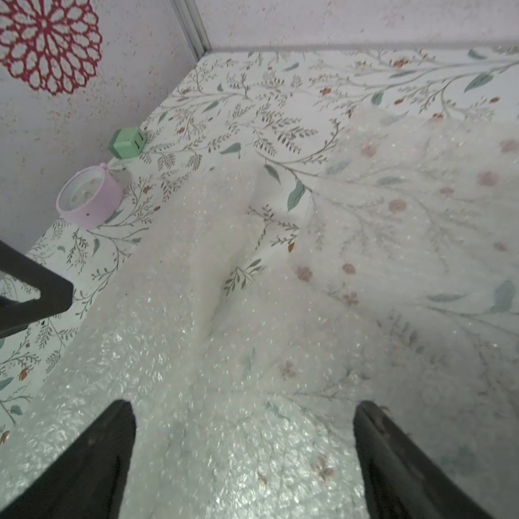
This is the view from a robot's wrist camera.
Operator: Lateral offset, tool tip to the pink cup?
(A) left 0.220 m (B) right 0.220 m
Robot: (A)
Operator: Operator check: the bubble wrap sheet at 459,298 left or right of TCP?
(A) right (B) left
Robot: (A)
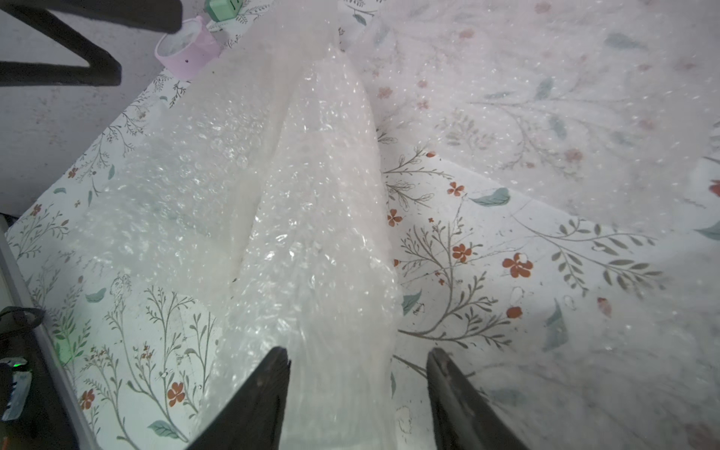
Operator: Lateral offset, tool tip to the pink cup?
(A) right 0.240 m (B) left 0.240 m
Robot: (B)
